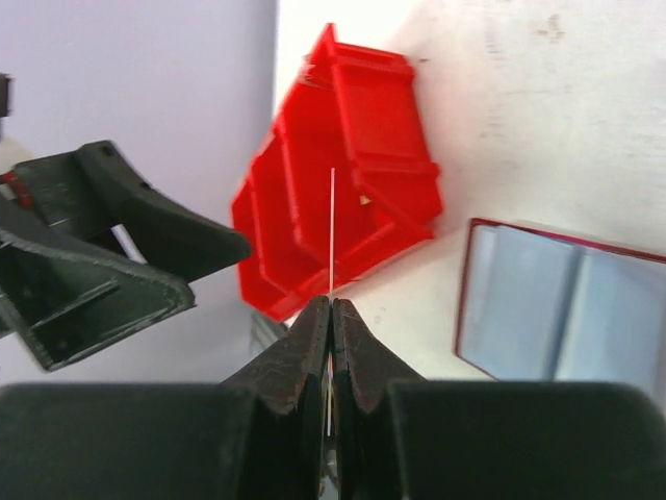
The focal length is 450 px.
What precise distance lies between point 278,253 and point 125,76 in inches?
15.18

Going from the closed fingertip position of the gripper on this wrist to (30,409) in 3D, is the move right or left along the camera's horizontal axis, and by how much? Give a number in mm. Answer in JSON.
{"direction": "left", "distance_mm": 21}

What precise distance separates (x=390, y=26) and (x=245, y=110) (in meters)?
0.40

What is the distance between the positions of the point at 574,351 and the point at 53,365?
0.874ft

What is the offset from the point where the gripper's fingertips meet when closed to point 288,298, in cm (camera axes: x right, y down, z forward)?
(-5.3, 4.1, 40.5)

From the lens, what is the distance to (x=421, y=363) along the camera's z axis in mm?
383

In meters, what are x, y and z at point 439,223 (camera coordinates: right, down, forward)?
(0.085, -0.021, 0.356)

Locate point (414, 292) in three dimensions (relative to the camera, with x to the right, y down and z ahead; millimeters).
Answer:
(71, 36, 389)

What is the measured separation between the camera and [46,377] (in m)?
0.70

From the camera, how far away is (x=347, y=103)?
1.083ft

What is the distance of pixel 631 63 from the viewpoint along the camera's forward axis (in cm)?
21.8

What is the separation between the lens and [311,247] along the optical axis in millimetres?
407

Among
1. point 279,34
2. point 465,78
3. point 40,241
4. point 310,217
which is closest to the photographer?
point 40,241

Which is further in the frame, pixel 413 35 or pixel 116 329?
pixel 413 35

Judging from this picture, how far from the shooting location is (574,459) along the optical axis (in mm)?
30

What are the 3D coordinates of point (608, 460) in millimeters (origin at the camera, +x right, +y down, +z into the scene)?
(18, 14, 30)

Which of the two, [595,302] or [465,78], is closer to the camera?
[595,302]

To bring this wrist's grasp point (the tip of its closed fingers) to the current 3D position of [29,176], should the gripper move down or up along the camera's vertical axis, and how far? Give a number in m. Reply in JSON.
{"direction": "up", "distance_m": 0.058}

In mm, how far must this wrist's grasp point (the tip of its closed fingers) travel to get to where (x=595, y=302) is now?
158

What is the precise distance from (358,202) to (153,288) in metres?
0.27

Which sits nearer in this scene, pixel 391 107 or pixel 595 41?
pixel 595 41

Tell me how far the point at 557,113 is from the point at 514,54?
2.11 inches

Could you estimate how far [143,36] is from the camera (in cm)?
66.6

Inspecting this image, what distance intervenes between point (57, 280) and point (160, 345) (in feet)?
2.01

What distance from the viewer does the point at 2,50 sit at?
602 millimetres

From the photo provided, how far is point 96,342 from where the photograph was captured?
0.710ft

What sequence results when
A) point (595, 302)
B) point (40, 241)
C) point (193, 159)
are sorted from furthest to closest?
point (193, 159)
point (595, 302)
point (40, 241)
